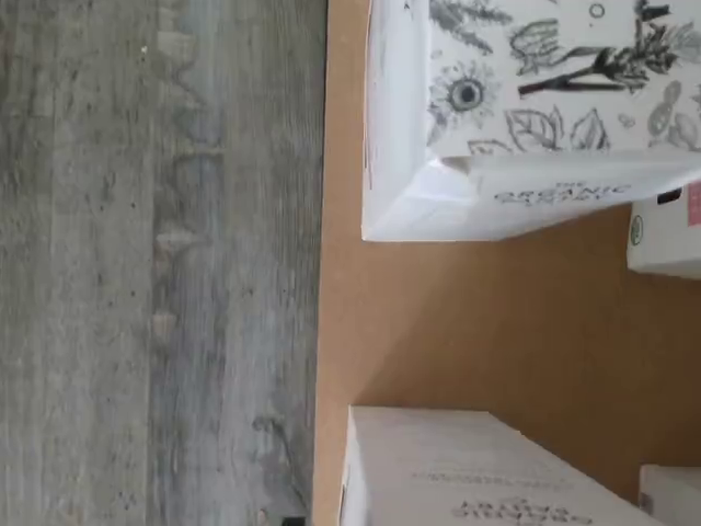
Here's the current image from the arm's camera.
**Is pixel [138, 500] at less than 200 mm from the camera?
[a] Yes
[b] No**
[b]

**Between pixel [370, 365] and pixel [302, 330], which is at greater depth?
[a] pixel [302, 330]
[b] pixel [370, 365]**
[a]

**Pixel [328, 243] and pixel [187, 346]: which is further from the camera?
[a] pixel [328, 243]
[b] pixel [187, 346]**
[b]

